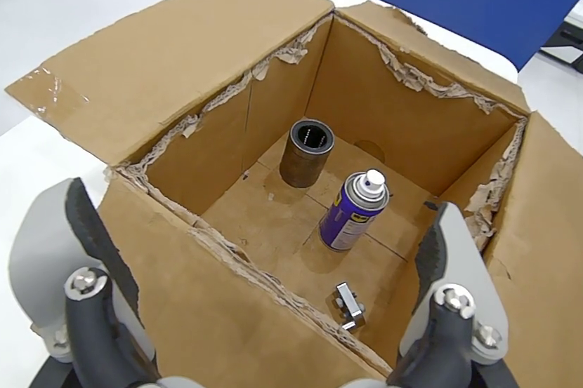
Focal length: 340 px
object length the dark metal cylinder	8.4 centimetres.
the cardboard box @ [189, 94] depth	25.2 centimetres.
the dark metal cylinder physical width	4.7 centimetres.
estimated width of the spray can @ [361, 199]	4.0 centimetres.
